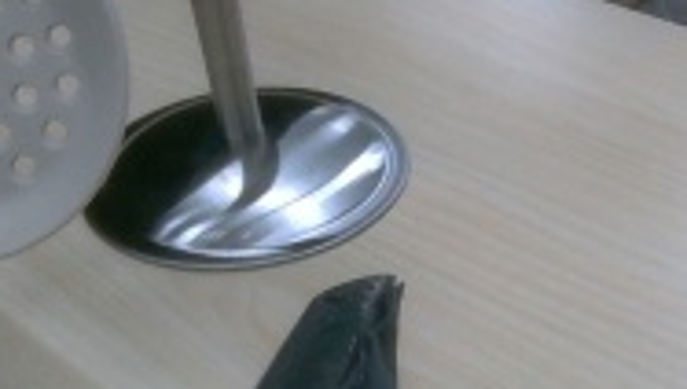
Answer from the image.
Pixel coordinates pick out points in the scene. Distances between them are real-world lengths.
1. Measure point (244, 177) to point (137, 1), straight line.
23.0 cm
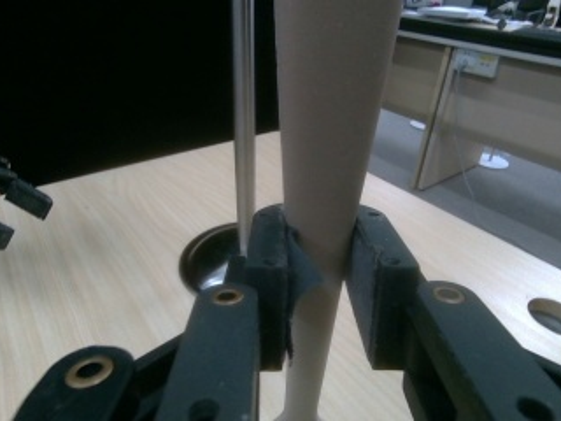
2. Measure point (113, 113) to point (137, 339), straight line.
65.2 cm
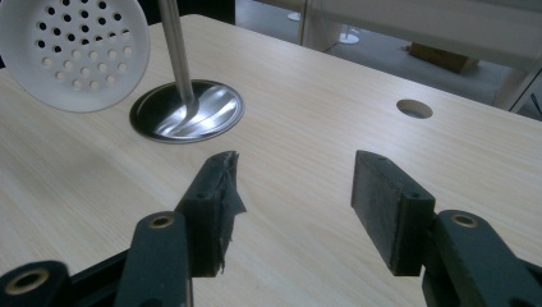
3. Measure point (178, 40) to point (515, 31), straight line.
145.8 cm
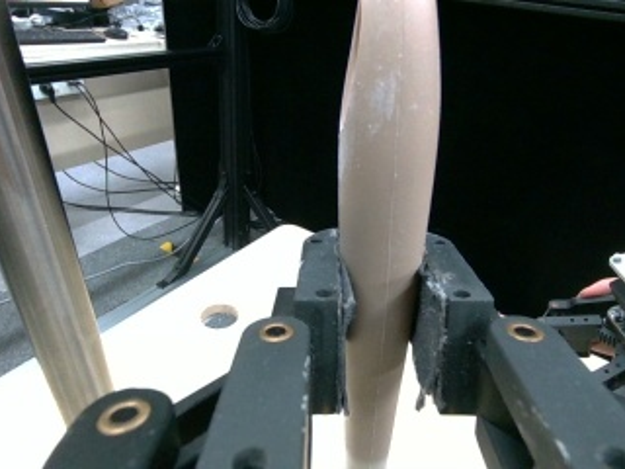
4. Measure point (133, 288) to point (391, 274), straight line.
154.9 cm
